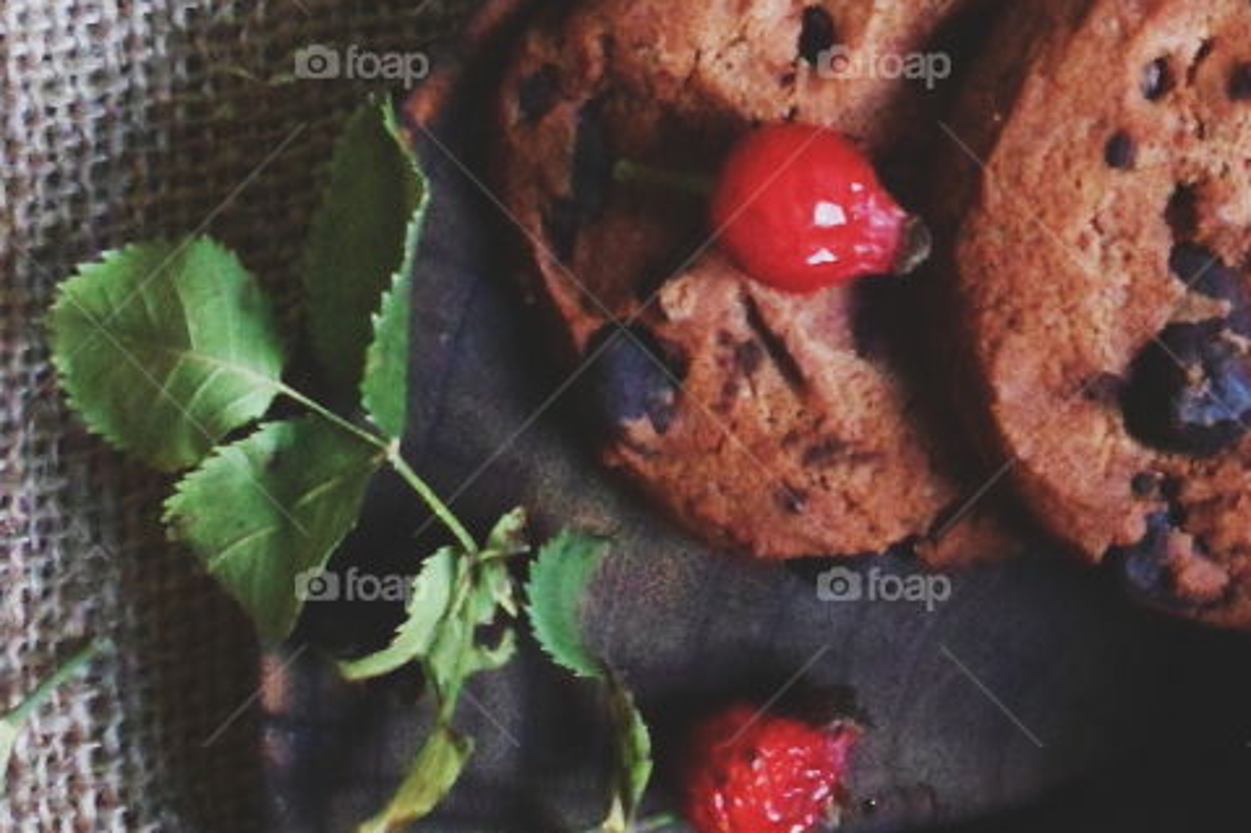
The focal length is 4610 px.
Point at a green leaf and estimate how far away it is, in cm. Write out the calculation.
Location: (366, 265)
Endpoints: (366, 421), (374, 100)
Size in pixels = √((374 - 366)² + (421 - 100)²) = 321 px
Physical size ≈ 3.2 cm
Distance from the camera = focal length × physical size / size in pixels = 4610 × 3.2 / 321 = 46.0 cm
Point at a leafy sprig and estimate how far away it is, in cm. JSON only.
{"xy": [312, 494], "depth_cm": 45.7}
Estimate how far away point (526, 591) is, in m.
0.461
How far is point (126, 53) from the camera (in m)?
0.488
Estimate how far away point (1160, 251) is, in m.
0.449
